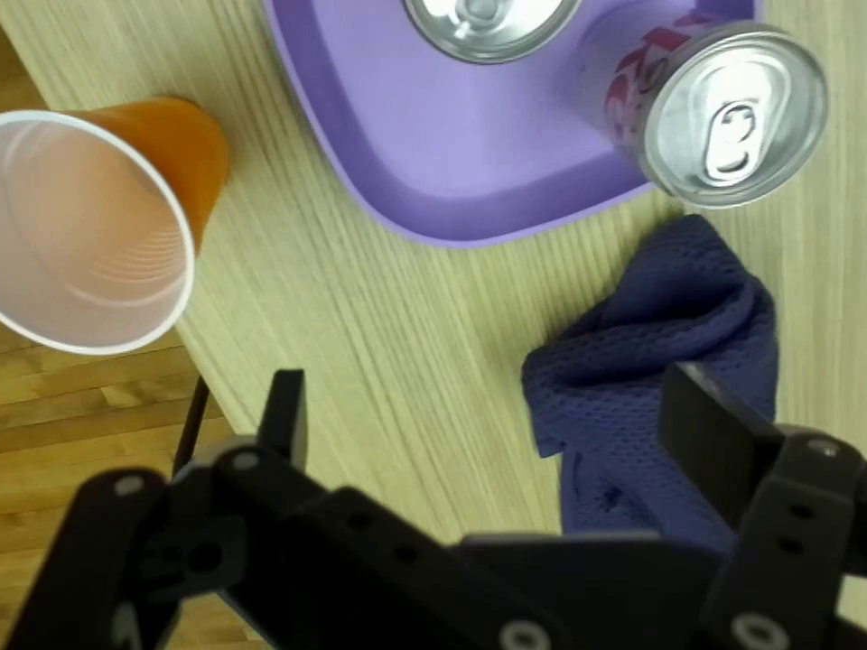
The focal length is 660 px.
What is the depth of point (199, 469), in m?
0.119
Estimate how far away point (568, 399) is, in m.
0.321
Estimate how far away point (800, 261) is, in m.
0.326
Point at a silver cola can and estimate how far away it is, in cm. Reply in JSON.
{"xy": [733, 135], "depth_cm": 20.5}
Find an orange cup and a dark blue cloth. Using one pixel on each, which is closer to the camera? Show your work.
Orange cup: at (64, 236), depth ≈ 27.6 cm
Dark blue cloth: at (643, 387), depth ≈ 30.9 cm
Depths: 27.6 < 30.9
Answer: orange cup
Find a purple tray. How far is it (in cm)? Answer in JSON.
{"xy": [462, 171], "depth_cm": 32.2}
